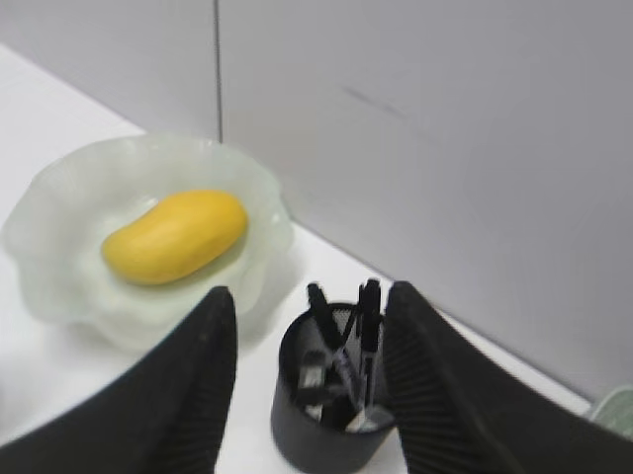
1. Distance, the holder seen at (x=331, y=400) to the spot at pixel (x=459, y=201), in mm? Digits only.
167
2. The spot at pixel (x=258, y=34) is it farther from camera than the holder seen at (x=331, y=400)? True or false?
true
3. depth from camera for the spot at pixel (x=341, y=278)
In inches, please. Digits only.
16.4
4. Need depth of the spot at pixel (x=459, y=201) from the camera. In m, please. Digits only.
0.344
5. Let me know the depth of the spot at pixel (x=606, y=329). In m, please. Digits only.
0.339
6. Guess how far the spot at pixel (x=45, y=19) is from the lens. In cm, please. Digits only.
51.7
